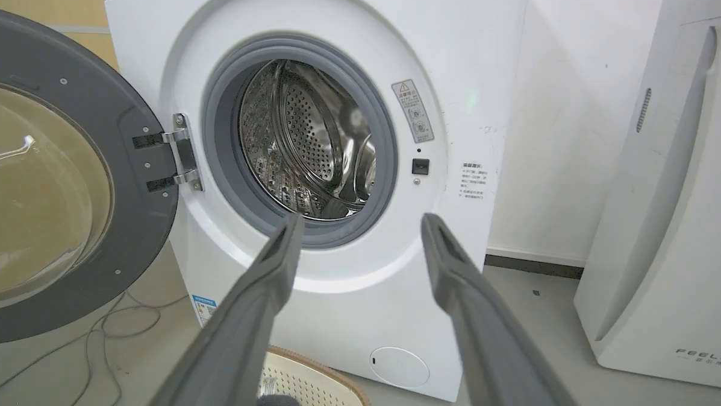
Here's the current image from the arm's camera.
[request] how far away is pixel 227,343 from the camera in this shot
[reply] About 2.5 in.
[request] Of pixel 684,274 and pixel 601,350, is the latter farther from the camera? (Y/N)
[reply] Y
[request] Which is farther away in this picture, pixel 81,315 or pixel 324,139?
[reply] It would be pixel 324,139.
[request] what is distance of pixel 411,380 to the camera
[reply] It's 22.1 in away.
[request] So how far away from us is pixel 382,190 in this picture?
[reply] 17.0 in or so.
